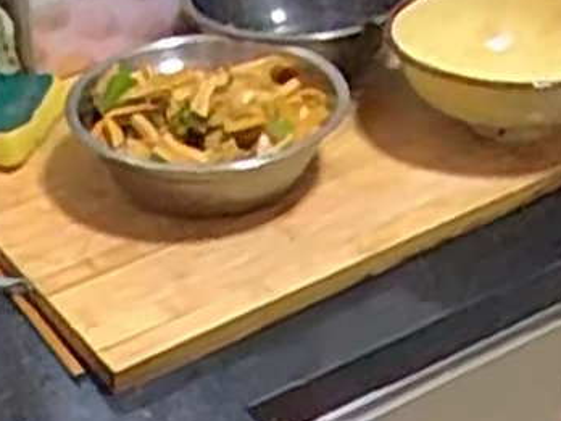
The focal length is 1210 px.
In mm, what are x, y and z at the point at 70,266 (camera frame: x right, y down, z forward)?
(-132, 35, 754)

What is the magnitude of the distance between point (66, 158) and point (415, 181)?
0.242 metres

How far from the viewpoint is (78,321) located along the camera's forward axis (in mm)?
719

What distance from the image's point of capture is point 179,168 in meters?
0.763

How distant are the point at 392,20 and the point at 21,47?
0.912ft

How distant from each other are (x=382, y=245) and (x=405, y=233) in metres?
0.023

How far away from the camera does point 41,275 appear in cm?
74.8

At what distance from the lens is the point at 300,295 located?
74.9 cm

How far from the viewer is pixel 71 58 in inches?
36.87

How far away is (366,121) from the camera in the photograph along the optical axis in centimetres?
88.7

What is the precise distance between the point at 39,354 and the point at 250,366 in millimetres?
128

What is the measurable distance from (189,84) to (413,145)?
0.164 metres

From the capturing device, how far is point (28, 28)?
0.910 m

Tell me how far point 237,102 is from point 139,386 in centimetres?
21.5

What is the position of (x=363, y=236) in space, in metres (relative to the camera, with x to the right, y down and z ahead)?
(0.052, 0.017, 0.790)

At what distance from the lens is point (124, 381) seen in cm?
69.5

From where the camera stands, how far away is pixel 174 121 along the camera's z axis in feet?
2.655

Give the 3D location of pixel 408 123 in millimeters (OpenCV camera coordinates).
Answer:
(90, -62, 891)
